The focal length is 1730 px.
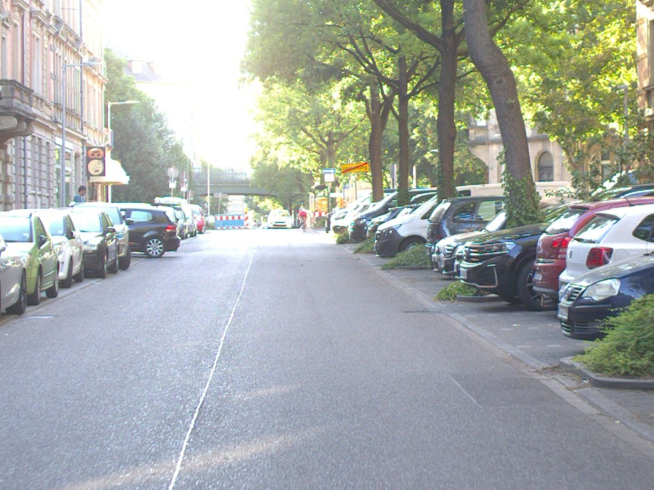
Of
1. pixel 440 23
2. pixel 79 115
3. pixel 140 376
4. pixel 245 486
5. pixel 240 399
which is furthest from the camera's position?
pixel 79 115

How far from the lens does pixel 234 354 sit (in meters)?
17.7

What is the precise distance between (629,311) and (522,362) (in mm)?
1271

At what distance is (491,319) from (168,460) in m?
12.8

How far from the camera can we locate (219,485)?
9465mm

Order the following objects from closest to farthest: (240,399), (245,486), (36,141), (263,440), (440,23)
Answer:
(245,486) → (263,440) → (240,399) → (440,23) → (36,141)

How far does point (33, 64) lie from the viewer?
204 ft

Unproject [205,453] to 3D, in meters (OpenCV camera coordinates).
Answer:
(-0.75, 1.28, 10.71)

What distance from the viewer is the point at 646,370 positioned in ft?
45.9

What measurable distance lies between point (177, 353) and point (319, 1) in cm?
3067

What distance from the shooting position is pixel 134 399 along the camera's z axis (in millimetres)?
13814

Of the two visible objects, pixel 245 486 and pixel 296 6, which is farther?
pixel 296 6

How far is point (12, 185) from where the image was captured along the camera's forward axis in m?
55.6

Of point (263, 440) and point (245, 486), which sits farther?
point (263, 440)

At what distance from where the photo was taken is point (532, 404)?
13.3 m

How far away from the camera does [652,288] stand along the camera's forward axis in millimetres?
16283

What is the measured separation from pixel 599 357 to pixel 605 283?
2.03 m

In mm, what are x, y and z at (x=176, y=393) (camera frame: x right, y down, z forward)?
(-1220, 1195, 14109)

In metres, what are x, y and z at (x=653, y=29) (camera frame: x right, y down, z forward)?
(9.65, -6.32, 50.89)

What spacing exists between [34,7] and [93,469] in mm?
52604

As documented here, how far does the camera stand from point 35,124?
54.7m

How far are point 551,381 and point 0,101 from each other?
40009 millimetres

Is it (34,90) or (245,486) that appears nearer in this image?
(245,486)
